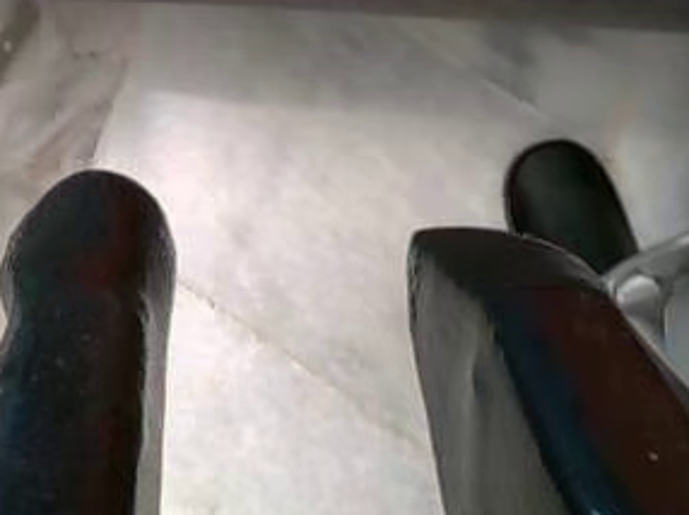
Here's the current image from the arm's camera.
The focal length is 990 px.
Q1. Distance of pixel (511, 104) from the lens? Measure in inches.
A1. 25.9 inches

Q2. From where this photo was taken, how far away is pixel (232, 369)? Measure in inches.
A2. 27.1 inches

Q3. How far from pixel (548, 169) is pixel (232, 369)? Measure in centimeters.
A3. 25.1 centimeters

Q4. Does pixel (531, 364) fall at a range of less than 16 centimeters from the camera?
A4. yes

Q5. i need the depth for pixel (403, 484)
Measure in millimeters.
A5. 682 millimeters

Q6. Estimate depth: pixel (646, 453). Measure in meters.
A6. 0.065 meters

